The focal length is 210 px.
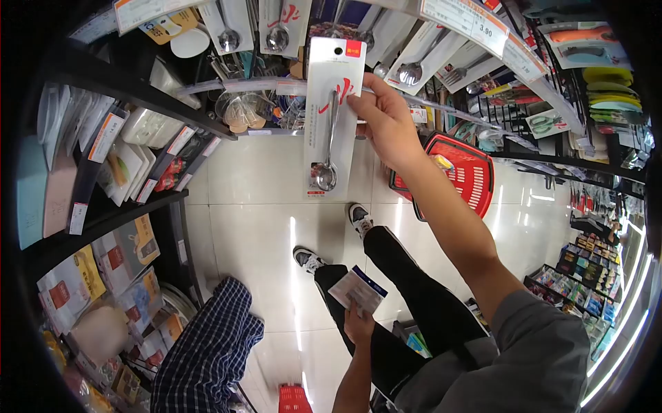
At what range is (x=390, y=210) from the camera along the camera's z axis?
3.356 feet

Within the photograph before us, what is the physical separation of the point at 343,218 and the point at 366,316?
1.773ft

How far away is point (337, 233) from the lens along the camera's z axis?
1048 millimetres

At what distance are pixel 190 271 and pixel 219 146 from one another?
588mm

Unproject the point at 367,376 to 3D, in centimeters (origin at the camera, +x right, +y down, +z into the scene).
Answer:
(7.1, 41.0, 38.9)

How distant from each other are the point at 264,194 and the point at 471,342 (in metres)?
0.926

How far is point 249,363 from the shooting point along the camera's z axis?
1044 mm

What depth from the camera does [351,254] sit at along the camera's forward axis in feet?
3.356

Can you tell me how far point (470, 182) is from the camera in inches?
35.41

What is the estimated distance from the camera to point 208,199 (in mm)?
832

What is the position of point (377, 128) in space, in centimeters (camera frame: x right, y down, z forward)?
(4.3, -8.7, 22.0)

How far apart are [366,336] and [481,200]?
78.7 cm

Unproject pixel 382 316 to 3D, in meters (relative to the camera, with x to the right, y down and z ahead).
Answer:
(0.272, 0.679, 1.170)

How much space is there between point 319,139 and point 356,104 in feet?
0.219

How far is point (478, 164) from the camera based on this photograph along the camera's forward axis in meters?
0.815

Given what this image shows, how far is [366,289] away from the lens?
0.671 metres

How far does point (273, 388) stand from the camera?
113.7 centimetres

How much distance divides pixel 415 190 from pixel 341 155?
11.0 centimetres
